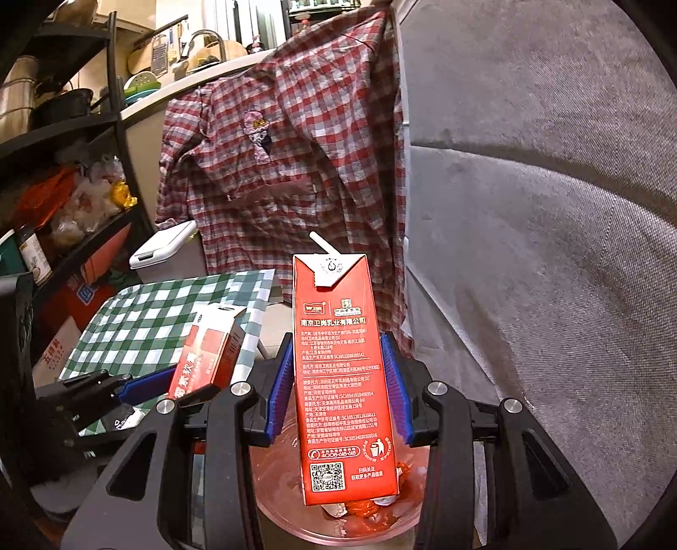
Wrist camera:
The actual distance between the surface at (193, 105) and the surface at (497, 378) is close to 36.7 in.
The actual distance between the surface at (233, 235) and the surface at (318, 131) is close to 20.9 in.
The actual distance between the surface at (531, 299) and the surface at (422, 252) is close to 8.7 in.
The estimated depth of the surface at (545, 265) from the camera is 4.8 in.
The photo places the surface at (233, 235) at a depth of 32.4 in.
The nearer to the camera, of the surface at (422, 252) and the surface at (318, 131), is the surface at (422, 252).
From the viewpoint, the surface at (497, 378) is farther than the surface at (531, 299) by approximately 1.8 in.
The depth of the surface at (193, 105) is 22.5 in.
